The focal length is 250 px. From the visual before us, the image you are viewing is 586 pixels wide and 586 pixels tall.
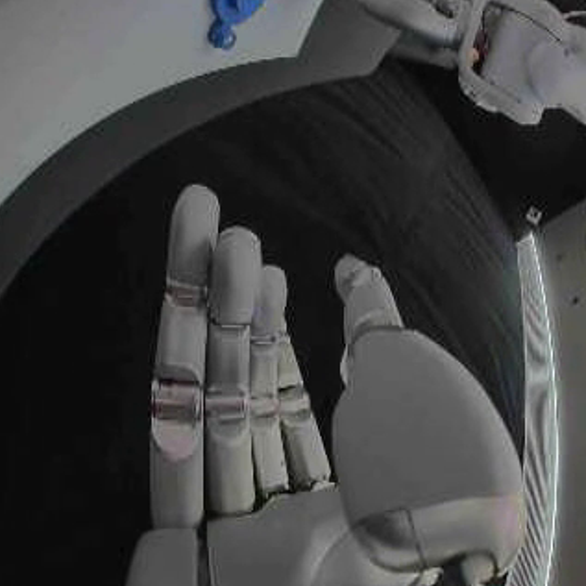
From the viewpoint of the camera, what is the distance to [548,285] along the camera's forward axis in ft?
4.96

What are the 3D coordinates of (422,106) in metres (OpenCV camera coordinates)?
(1.095, -1.412, 1.854)

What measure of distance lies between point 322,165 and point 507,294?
179.3cm

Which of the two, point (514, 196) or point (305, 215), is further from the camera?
point (514, 196)

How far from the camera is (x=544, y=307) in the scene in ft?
4.79

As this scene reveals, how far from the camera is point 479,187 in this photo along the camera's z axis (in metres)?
2.00

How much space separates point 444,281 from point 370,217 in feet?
1.61

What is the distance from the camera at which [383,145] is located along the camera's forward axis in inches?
48.80

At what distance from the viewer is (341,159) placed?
102.2 cm

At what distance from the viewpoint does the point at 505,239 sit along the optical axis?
200.9 cm

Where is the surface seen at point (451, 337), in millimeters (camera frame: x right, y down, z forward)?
(723, 145, 970)

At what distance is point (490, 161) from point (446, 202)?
1.46 m

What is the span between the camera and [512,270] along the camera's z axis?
185.4cm

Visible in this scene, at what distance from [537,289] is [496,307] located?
978mm

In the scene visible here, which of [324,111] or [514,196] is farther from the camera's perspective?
[514,196]

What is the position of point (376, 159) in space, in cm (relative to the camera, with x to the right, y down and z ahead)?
(39.7, -54.8, 115.0)

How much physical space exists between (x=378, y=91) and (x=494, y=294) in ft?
4.65

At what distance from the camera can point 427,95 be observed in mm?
2141

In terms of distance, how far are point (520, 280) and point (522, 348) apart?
2.945ft

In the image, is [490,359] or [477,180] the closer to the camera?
[490,359]

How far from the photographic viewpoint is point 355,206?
957 millimetres
